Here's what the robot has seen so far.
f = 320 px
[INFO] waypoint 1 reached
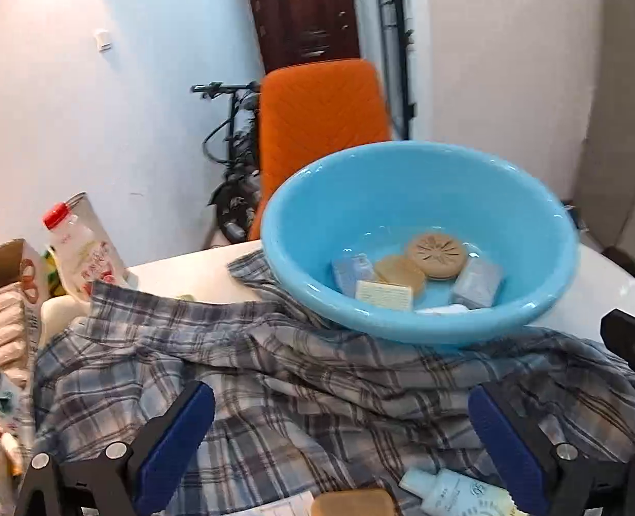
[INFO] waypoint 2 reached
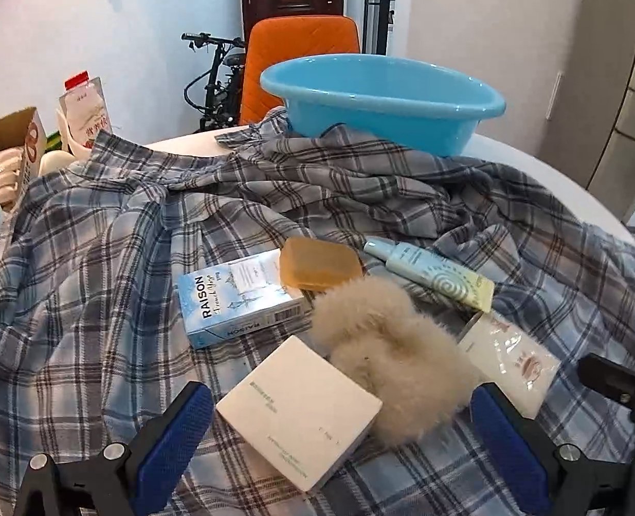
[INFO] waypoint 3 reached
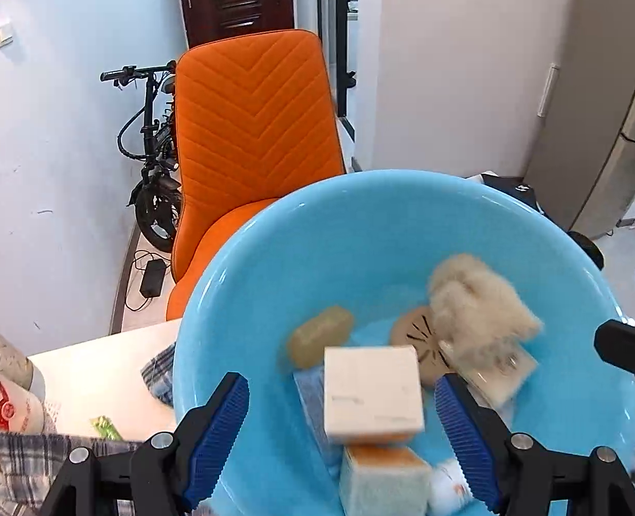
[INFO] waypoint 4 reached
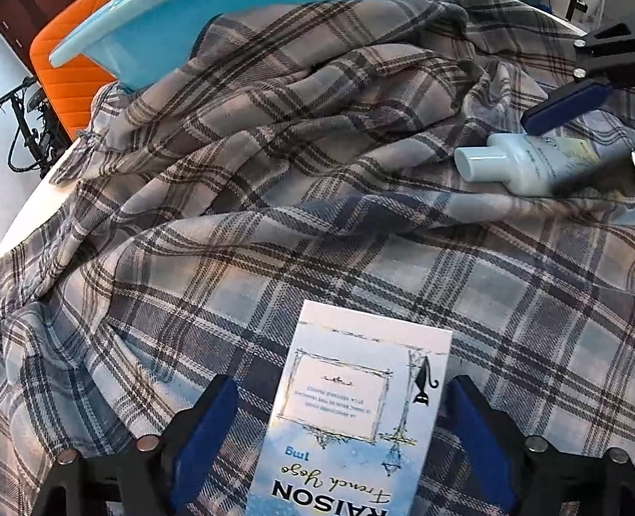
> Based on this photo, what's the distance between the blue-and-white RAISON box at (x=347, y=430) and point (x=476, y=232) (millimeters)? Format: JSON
{"result_mm": 97}
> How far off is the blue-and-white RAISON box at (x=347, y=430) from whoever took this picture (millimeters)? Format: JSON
{"result_mm": 87}
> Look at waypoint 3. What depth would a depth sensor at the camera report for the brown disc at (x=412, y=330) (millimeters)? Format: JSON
{"result_mm": 257}
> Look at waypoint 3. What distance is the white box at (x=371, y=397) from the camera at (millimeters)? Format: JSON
{"result_mm": 166}
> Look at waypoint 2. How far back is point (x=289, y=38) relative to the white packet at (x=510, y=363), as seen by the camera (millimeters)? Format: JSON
{"result_mm": 648}
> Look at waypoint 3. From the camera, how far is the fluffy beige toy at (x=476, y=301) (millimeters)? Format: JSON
{"result_mm": 209}
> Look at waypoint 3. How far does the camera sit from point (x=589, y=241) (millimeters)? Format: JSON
{"result_mm": 1018}
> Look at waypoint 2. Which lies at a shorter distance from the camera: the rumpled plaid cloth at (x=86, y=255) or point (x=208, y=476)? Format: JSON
{"result": "point (x=208, y=476)"}
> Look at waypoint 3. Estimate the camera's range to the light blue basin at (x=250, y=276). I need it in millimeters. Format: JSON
{"result_mm": 200}
